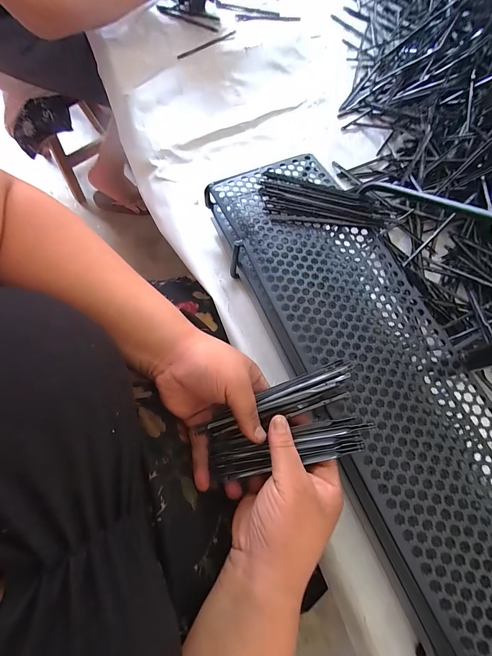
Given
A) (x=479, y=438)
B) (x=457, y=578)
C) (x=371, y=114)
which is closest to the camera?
(x=457, y=578)

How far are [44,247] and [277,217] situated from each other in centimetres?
23.2

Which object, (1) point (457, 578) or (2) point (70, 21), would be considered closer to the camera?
(1) point (457, 578)

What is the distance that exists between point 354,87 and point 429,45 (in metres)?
0.123

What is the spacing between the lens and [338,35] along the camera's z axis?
0.583 m

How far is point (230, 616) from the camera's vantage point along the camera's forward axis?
19.8cm

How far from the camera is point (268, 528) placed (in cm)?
20.5

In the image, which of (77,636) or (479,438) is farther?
(479,438)

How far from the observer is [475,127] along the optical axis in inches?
15.93

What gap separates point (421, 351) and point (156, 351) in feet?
0.819

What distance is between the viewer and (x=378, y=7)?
606mm

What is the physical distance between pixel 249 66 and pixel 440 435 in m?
0.665

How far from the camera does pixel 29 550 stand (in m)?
0.134

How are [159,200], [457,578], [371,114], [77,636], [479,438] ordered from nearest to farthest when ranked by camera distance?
[77,636] < [457,578] < [479,438] < [159,200] < [371,114]

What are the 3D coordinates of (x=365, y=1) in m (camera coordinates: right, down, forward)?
(0.253, -0.692, 0.621)

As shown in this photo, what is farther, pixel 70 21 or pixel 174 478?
pixel 70 21

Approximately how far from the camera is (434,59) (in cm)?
46.6

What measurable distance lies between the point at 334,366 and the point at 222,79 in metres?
0.567

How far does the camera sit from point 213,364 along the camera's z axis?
0.242m

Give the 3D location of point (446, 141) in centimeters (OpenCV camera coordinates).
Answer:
(29.9, -27.8, 43.8)

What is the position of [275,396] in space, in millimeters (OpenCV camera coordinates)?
(27, 63, 270)

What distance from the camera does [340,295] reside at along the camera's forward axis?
303 millimetres

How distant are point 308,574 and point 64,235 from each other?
0.336m
